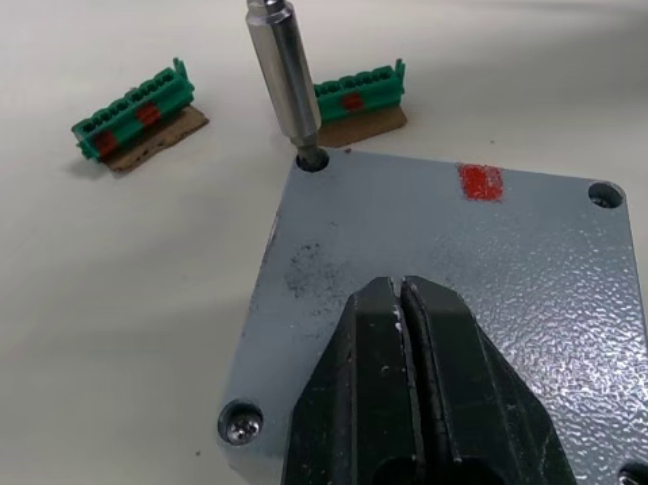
distance camera the grey lid @ <497, 296>
No need to be exact. Use a full sentence.
The grey lid @ <497, 296> sits 99 millimetres from the camera.

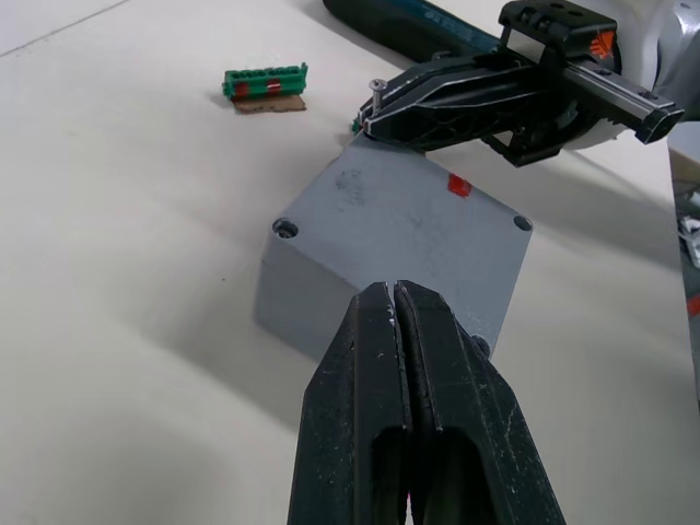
distance camera point <504, 103>
No need to be exact. Use a full sentence.
Point <504, 103> sits 162 millimetres from the camera.

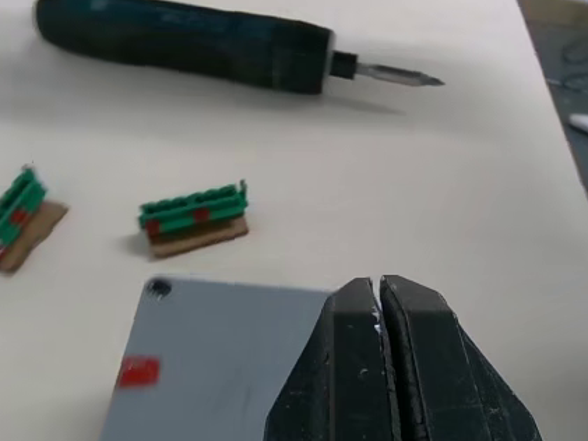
distance camera the lid @ <214, 394>
No need to be exact. Use a full sentence.
The lid @ <214, 394> sits 142 millimetres from the camera.

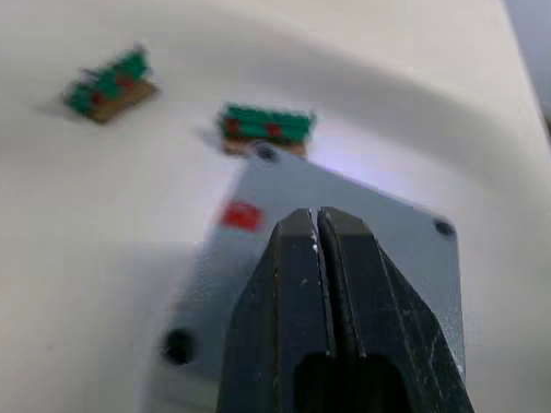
distance camera the lid @ <383, 222>
No need to be exact. Use a full sentence.
The lid @ <383, 222> sits 134 millimetres from the camera.

